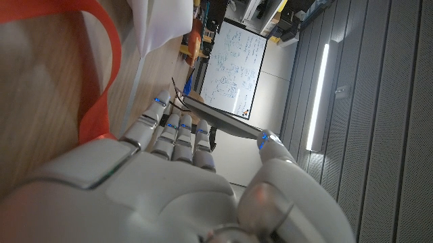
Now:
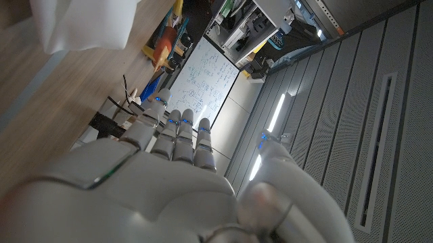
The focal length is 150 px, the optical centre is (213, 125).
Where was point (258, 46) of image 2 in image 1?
[281, 2]
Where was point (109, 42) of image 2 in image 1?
[181, 28]
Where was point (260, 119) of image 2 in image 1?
[303, 83]
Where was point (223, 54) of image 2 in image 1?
[245, 28]
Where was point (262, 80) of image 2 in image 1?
[296, 39]
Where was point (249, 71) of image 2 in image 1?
[278, 35]
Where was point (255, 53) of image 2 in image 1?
[280, 12]
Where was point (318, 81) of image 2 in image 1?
[373, 9]
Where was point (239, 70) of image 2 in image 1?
[267, 38]
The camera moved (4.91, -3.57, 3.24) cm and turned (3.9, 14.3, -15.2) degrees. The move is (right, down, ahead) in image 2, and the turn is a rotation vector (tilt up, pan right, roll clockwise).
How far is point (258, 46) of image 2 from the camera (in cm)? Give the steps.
Match in image 1: (281, 2)
Lens distortion: small, but non-square pixels can throw off triangulation
Depth by eye ≈ 172.7 cm
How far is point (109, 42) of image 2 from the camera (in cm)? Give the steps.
Match in image 1: (181, 28)
Lens distortion: small, but non-square pixels can throw off triangulation
Depth by eye ≈ 15.3 cm
